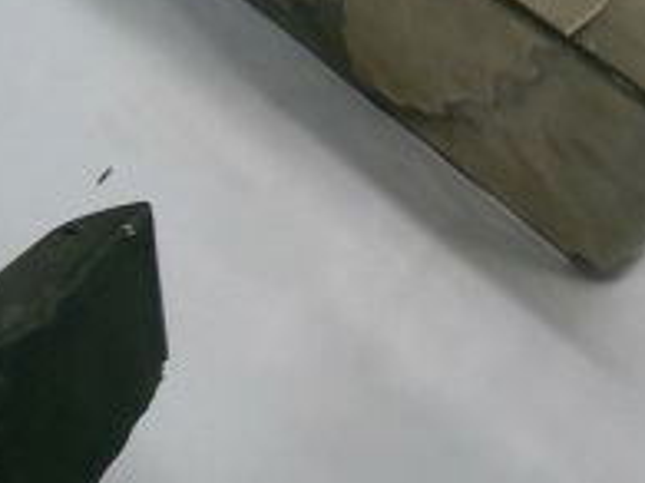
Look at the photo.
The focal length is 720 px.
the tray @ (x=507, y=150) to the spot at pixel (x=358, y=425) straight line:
3.1 inches
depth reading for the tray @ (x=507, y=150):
7.0 inches
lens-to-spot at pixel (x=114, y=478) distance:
7.2 inches
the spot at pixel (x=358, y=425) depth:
7.2 inches
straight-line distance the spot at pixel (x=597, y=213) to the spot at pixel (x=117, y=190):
5.3 inches
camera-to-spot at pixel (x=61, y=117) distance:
9.0 inches
